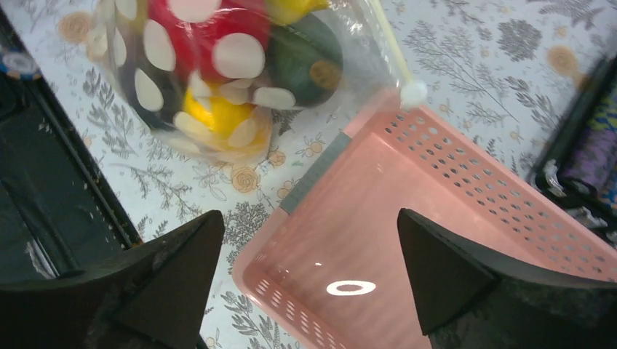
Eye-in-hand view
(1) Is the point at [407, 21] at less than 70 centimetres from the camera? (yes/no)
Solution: yes
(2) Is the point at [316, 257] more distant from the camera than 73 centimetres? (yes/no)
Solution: no
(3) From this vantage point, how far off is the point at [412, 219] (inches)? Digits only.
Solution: 5.1
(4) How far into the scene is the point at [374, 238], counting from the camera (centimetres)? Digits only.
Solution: 32.1
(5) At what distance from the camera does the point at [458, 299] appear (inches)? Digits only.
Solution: 3.5
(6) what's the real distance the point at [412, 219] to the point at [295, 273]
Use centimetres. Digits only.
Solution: 20.2
